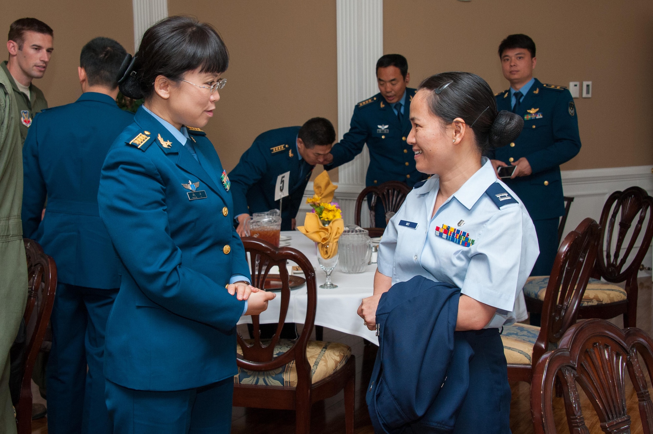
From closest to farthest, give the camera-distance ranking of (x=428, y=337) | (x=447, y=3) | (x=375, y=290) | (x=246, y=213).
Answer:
(x=428, y=337)
(x=375, y=290)
(x=246, y=213)
(x=447, y=3)

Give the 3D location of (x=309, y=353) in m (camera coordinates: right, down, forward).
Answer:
(-0.06, 0.50, 2.02)

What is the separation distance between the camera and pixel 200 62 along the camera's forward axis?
3.81ft

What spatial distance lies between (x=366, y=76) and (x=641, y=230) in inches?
111

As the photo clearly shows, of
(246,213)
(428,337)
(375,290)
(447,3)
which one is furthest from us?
(447,3)

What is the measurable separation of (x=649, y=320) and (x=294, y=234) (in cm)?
240

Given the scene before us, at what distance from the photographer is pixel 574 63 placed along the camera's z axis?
173 inches

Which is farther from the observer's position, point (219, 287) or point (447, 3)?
point (447, 3)

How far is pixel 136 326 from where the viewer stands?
115 cm

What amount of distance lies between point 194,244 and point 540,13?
3.99 m

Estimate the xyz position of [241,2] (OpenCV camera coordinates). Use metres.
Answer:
(-0.70, -1.76, 4.55)

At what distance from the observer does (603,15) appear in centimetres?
443

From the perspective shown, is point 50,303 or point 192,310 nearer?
point 192,310

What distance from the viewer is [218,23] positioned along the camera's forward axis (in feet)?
15.2

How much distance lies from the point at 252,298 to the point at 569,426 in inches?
26.3

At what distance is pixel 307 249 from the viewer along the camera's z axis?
2.53m

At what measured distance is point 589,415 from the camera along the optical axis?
241 cm

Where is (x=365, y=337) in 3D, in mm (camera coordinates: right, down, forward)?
(133, 417, 1910)

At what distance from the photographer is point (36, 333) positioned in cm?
152

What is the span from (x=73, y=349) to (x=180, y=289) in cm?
133

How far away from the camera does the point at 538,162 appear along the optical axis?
311cm

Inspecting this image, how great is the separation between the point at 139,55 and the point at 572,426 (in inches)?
42.7

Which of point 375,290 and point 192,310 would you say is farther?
point 375,290
